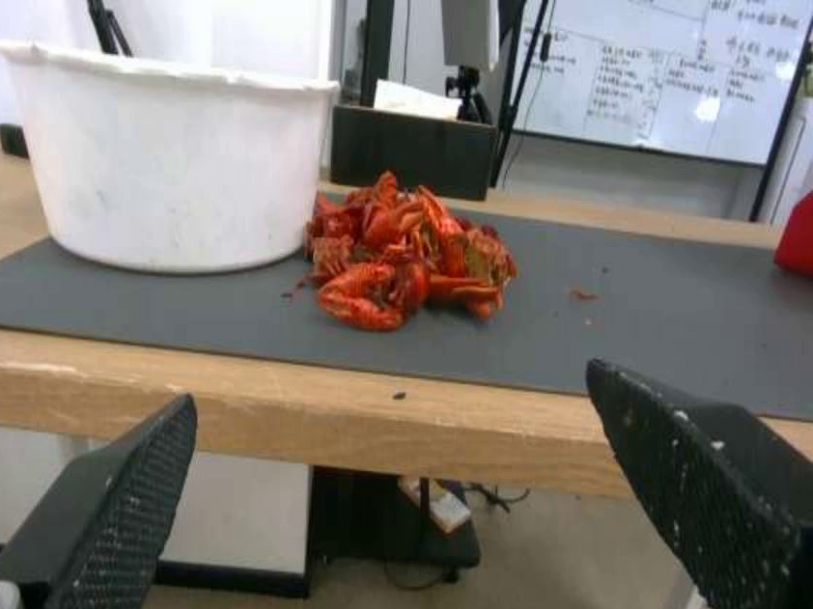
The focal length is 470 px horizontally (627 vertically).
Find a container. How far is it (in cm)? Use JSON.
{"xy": [177, 167], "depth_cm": 26.1}
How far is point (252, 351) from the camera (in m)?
0.218
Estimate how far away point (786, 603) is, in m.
0.066
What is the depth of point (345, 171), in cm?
65.8
